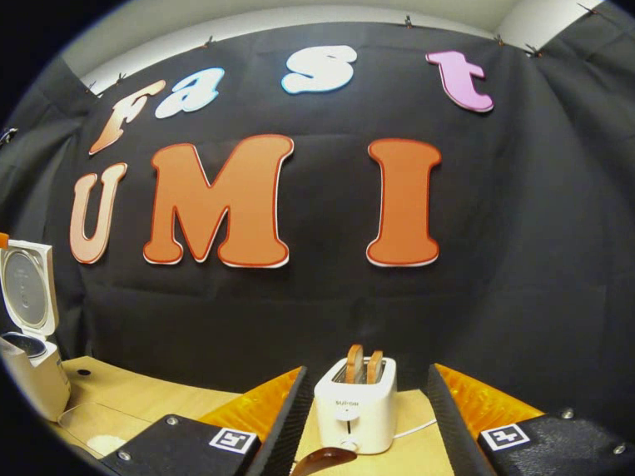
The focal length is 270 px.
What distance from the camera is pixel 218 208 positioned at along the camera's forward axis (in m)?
0.501

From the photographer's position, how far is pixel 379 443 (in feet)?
0.880

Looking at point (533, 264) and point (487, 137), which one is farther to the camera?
point (487, 137)

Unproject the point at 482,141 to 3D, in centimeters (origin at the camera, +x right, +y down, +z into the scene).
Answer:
(38.2, -27.4, 51.2)

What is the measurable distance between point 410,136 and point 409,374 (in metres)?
0.611

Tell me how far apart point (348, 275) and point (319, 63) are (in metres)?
0.631

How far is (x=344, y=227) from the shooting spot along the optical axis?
0.498 meters

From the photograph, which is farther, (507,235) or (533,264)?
(507,235)

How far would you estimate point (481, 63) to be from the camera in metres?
0.567

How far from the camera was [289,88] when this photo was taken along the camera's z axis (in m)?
0.558

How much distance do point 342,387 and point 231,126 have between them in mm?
615

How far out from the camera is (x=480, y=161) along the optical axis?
505 mm

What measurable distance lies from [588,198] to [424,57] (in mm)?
649

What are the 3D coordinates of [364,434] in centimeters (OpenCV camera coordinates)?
(4.9, 31.1, 27.1)

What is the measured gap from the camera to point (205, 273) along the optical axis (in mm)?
500

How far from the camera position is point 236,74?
1.955 feet

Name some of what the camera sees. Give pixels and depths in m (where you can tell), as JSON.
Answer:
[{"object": "wooden spoon", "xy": [316, 464]}, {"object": "toaster", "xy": [356, 417], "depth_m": 0.280}, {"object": "rice cooker", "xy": [27, 338]}]
